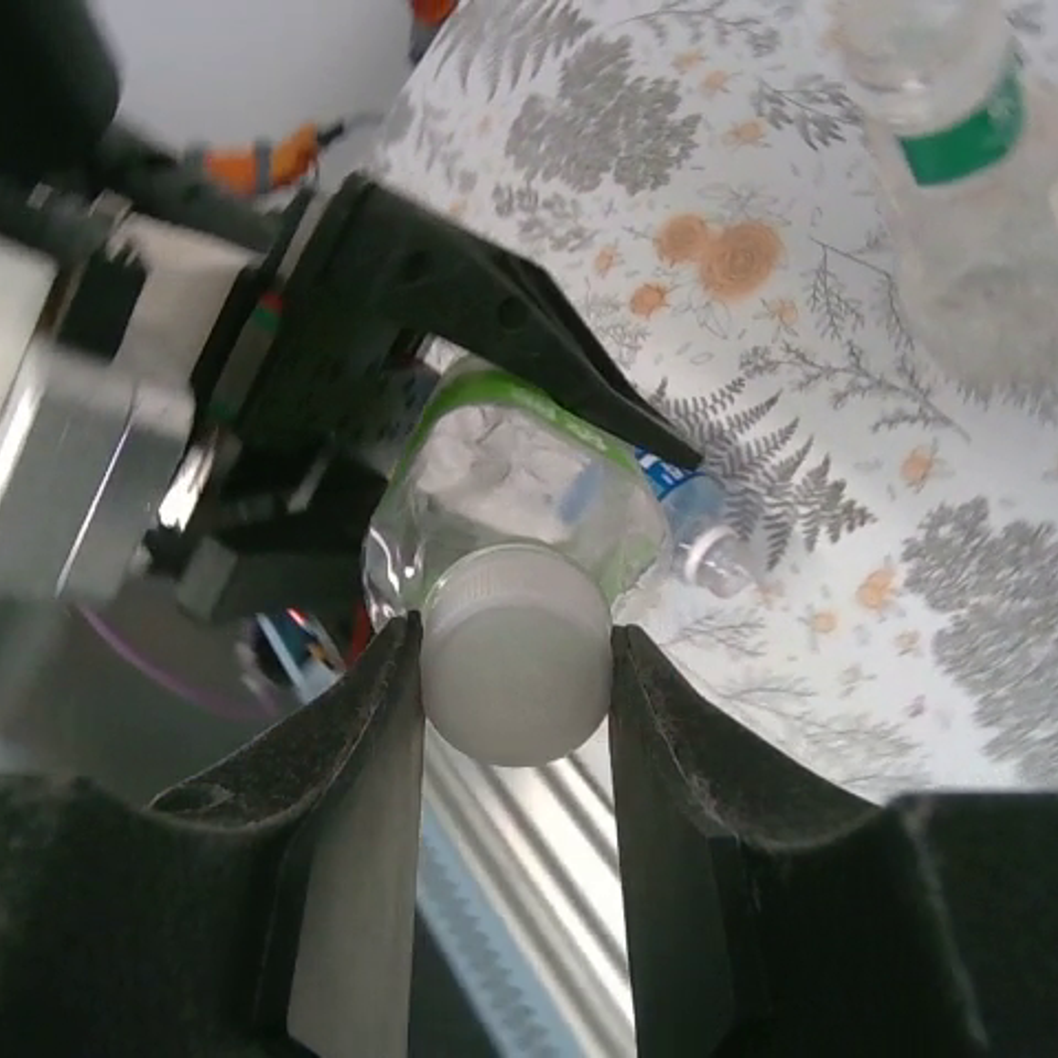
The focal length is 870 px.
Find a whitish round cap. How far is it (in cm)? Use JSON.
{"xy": [516, 622], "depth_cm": 13.5}
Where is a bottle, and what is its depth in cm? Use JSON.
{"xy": [977, 142], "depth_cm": 24.2}
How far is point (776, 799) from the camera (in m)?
0.07
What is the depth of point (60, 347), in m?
0.12
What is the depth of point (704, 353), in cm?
46.6
